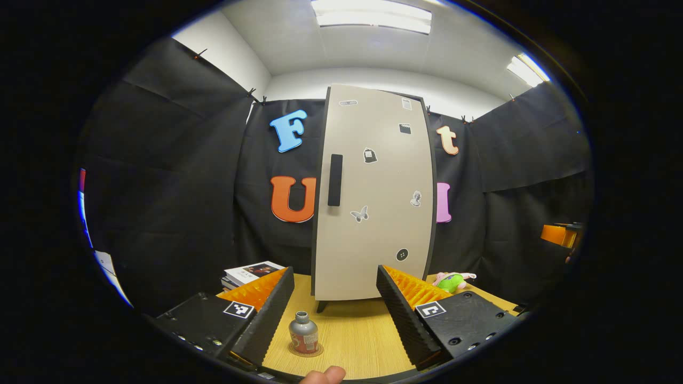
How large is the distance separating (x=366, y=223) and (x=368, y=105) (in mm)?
423

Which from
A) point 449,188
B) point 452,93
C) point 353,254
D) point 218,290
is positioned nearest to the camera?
point 353,254

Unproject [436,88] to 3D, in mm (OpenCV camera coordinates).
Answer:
(1163, -1418, 1444)

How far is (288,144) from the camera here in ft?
3.407

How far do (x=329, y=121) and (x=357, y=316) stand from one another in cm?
74.0

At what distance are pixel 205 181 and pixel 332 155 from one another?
30.14 inches

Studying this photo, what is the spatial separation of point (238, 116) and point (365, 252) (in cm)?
116.0

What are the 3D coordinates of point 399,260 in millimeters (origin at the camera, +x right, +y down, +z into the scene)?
(174, 227, 444)

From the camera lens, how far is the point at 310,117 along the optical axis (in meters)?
1.093

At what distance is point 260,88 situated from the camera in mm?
1517

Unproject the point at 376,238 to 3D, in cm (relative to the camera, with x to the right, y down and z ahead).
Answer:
(10.0, 14.1, 44.2)

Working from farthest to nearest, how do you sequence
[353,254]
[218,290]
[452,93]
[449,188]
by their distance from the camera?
1. [452,93]
2. [449,188]
3. [218,290]
4. [353,254]

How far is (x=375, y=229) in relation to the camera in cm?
44.5

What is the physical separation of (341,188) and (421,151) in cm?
30.3

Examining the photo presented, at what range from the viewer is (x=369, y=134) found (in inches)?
18.83

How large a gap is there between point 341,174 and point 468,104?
7.190ft

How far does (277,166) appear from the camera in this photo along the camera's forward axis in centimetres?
100.6

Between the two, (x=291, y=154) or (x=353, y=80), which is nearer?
(x=291, y=154)

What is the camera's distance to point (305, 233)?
3.072 feet

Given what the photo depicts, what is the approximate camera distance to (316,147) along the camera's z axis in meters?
1.046

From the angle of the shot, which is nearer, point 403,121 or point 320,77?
point 403,121

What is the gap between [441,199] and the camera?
0.983 meters
